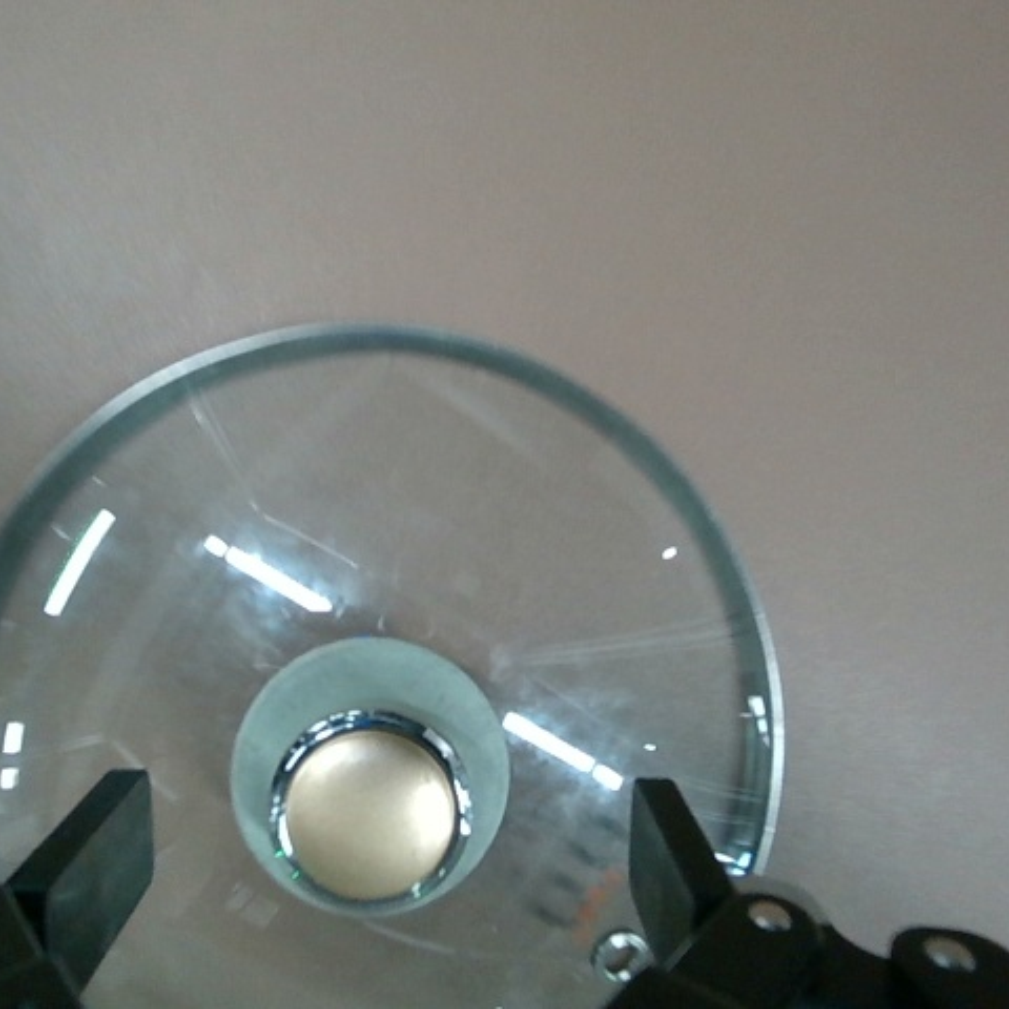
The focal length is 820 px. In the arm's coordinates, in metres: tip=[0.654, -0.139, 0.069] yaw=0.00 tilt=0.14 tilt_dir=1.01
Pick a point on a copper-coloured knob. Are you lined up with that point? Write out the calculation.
Copper-coloured knob: pixel (371, 812)
Spot straight below the gripper: (391, 793)
Gap right in the image: about -0.005 m
Gap up in the image: about -0.004 m
Image right, in the arm's axes = (cos(yaw), sin(yaw)) = (cos(0.00), sin(0.00)) = (1.000, 0.000)
Image up, in the arm's axes = (-sin(yaw), cos(yaw)) = (0.000, 1.000)
Move = gap right * image right + gap up * image up = -0.005 * (1.000, 0.000) + (-0.004) * (0.000, 1.000) = (-0.005, -0.004) m
Target = tip + move = (0.654, -0.139) + (-0.005, -0.004) = (0.649, -0.143) m
Distance to move = sqrt((-0.005)^2 + (-0.004)^2) = 0.006 m
Lined up (within 0.02 m)? 0.006 < 0.02, so yes
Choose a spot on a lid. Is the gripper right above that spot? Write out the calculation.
Lid: pixel (375, 505)
Spot straight below the gripper: (391, 793)
Gap right in the image: about -0.004 m
Gap up in the image: about 0.068 m
Image right, in the arm's axes = (cos(yaw), sin(yaw)) = (cos(0.00), sin(0.00)) = (1.000, 0.000)
Image up, in the arm's axes = (-sin(yaw), cos(yaw)) = (0.000, 1.000)
Move = gap right * image right + gap up * image up = -0.004 * (1.000, 0.000) + 0.068 * (0.000, 1.000) = (-0.004, 0.068) m
Target = tip + move = (0.654, -0.139) + (-0.004, 0.068) = (0.650, -0.071) m
Distance to move = sqrt((-0.004)^2 + 0.068^2) = 0.068 m
Lined up (within 0.02 m)? 0.068 >= 0.02, so no
